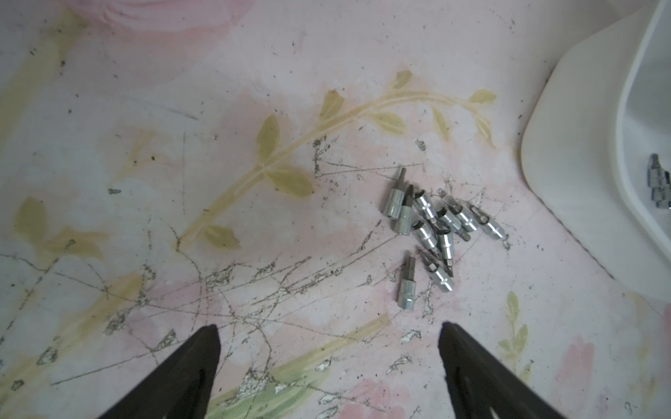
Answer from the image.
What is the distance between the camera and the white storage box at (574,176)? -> 17.1 centimetres.
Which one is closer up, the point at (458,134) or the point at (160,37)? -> The point at (160,37).
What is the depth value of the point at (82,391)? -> 11.8 centimetres.
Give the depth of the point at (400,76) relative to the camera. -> 17.0 centimetres.
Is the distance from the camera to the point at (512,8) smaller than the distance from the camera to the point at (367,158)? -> No.
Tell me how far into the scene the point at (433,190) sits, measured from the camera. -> 18.3 centimetres.
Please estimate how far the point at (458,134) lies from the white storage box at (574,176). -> 7.9 centimetres.
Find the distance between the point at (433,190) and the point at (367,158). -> 5.7 centimetres.
